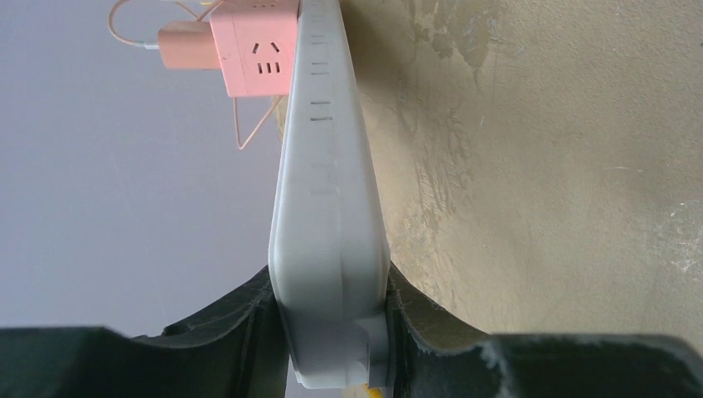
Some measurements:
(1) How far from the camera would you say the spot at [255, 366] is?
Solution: 79 millimetres
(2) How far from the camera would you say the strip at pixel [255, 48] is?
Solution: 253 millimetres
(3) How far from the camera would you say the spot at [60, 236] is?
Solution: 464 millimetres
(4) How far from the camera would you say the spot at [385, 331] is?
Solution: 100 millimetres
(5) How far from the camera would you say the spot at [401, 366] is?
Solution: 80 millimetres
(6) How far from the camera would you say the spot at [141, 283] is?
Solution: 509 millimetres
